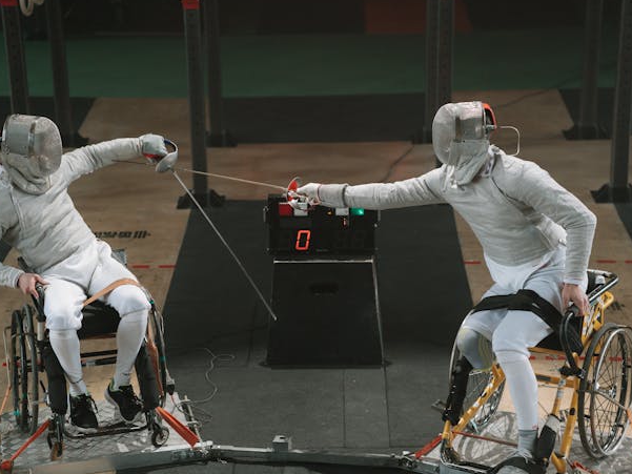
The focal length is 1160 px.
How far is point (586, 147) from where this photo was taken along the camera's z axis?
10.8 metres

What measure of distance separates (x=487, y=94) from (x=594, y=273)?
23.1 feet

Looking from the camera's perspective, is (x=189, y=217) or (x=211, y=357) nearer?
(x=211, y=357)

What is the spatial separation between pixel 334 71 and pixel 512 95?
2302mm

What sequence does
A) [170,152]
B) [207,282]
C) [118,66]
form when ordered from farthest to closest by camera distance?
[118,66] → [207,282] → [170,152]

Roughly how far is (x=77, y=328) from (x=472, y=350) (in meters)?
1.94

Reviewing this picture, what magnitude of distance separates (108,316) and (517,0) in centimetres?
1213

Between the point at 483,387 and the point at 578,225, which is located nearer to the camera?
the point at 578,225

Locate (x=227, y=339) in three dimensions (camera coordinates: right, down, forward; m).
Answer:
(-0.56, 0.65, 7.35)

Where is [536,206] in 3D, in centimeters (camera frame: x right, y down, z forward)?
(102, -14, 538)

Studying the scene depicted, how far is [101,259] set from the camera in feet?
20.0

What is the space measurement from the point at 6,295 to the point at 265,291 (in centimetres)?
177

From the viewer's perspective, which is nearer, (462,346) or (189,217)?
(462,346)

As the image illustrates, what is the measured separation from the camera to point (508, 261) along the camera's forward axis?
5.61 m

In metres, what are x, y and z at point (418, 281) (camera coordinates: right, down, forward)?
(0.71, 0.31, 8.09)

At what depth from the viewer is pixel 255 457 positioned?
5.96 metres

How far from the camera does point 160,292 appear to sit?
7975 millimetres

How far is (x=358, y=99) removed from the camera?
12574 mm

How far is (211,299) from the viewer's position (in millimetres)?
7890

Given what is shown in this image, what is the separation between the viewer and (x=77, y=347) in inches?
226

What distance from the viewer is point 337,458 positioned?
5.91 m

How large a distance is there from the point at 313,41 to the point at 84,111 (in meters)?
4.14

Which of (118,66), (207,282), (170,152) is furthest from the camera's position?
(118,66)
